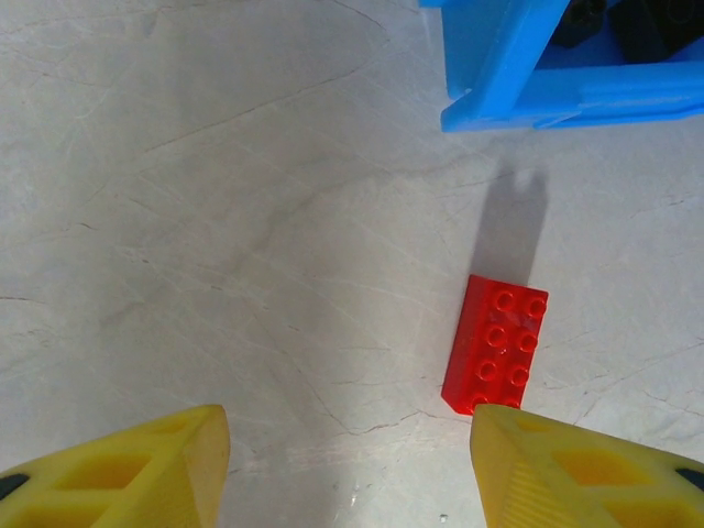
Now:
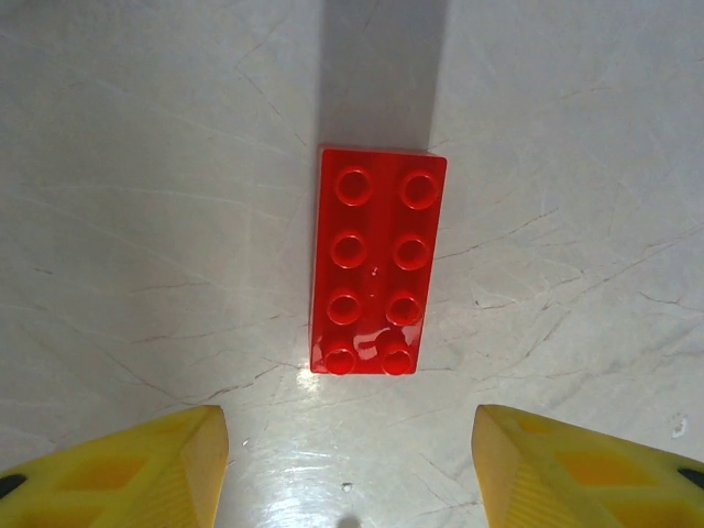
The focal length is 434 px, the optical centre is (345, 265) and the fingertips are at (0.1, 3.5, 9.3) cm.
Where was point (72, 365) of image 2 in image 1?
[287, 395]
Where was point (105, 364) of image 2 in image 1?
[308, 397]
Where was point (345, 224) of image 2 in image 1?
[494, 321]
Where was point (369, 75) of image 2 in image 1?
[501, 241]
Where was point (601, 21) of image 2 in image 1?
[620, 230]
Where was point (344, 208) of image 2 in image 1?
[497, 312]
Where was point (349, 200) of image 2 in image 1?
[500, 308]
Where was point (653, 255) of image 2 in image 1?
[650, 366]
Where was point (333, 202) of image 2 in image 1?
[491, 308]
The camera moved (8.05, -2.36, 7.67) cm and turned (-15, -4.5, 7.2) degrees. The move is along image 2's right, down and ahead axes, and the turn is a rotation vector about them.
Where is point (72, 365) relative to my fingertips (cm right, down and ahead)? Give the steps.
Match in image 1: (287, 395)
Lens distortion: small
With the camera's turn undone = (287, 395) rotated by (15, 4.5, -7.2) degrees = (332, 281)
Disparity in x = 332 - 72 = 260 px
Pixels from centre = 332 - 345 = -13 px
Depth = (focal length · move right - pixels from centre · move ahead) / disparity = (434 · 8.05 - (-13) · 7.67) / 260 = (3493.7 - (-99.71)) / 260 = 3593.41 / 260 = 13.8 cm
Right of the camera = (x - centre x) · depth / focal length = (72 - 345) · 13.8 / 434 = -8.7 cm
Down from the camera = (y - centre y) · depth / focal length = (365 - 265) · 13.8 / 434 = 3.2 cm
Offset = (right, down, depth) - fingertips = (-8.7, 3.2, 13.8) - (0.1, 3.5, 9.3) = (-8.8, -0.3, 4.5) cm
If I closed now, would that point be between the fingertips? no
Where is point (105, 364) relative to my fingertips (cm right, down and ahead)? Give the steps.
Match in image 1: (308, 397)
Lens distortion: small
With the camera's turn undone = (308, 397) rotated by (15, 4.5, -7.2) degrees = (352, 281)
Disparity in x = 352 - 105 = 247 px
Pixels from centre = 352 - 345 = 7 px
Depth = (focal length · move right - pixels from centre · move ahead) / disparity = (434 · 8.05 - 7 · 7.67) / 247 = (3493.7 - 53.69) / 247 = 3440.01 / 247 = 13.9 cm
Right of the camera = (x - centre x) · depth / focal length = (105 - 345) · 13.9 / 434 = -7.7 cm
Down from the camera = (y - centre y) · depth / focal length = (364 - 265) · 13.9 / 434 = 3.2 cm
Offset = (right, down, depth) - fingertips = (-7.7, 3.2, 13.9) - (0.1, 3.5, 9.3) = (-7.8, -0.3, 4.6) cm
If I closed now, would that point be between the fingertips? no
